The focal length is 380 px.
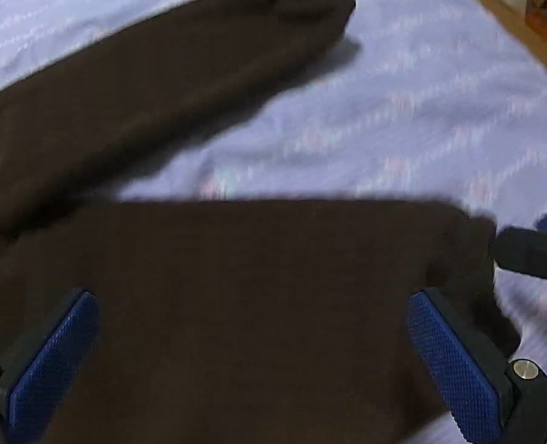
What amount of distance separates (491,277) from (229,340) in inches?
6.16

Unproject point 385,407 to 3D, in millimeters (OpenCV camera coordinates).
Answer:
(61, 102, 180)

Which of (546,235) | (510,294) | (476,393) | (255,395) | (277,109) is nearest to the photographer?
(476,393)

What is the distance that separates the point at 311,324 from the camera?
0.206 m

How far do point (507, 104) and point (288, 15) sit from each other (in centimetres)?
22.9

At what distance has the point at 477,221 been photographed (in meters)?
0.207

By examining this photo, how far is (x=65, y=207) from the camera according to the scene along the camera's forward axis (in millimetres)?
243

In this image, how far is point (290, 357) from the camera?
199 millimetres

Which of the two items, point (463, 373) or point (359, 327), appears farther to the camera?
point (359, 327)

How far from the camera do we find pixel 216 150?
0.270m

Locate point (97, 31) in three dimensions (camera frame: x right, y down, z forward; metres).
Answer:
(-0.197, -0.210, 0.346)

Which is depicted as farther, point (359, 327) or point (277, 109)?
point (277, 109)

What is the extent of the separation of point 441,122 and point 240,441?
276 mm

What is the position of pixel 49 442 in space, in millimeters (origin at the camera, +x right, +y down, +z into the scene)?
(-136, 144, 174)

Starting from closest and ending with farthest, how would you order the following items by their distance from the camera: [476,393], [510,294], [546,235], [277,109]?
[476,393] < [546,235] < [510,294] < [277,109]

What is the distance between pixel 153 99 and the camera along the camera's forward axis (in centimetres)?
28.0

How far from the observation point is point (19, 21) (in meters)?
0.375

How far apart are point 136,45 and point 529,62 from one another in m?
0.448

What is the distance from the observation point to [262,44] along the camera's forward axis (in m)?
0.301

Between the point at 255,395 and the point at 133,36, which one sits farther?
the point at 133,36

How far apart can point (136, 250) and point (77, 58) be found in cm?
23.0

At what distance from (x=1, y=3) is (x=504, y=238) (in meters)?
0.692

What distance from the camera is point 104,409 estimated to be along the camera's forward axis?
186 millimetres
